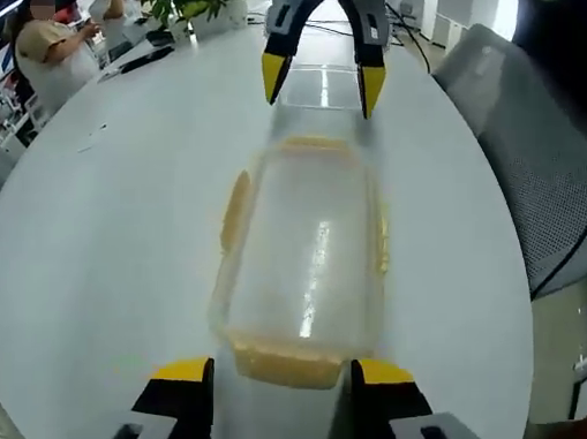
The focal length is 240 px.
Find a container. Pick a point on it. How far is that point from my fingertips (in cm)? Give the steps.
Where the fingertips would meet: at (280, 342), depth ≈ 12.4 cm
Container: at (296, 300), depth ≈ 15.5 cm
Ahead = object depth − fingertip depth = 15.5 − 12.4 = 3.1 cm
Right of the fingertips ≈ 1.0 cm
Down from the fingertips ≈ -1.7 cm
Total distance = √(ahead² + right² + down²) = √(3.1² + 1.0² + (-1.7)²) = 3.7 cm
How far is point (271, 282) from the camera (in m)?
0.16
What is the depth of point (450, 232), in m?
0.17
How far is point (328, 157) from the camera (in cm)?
20.9
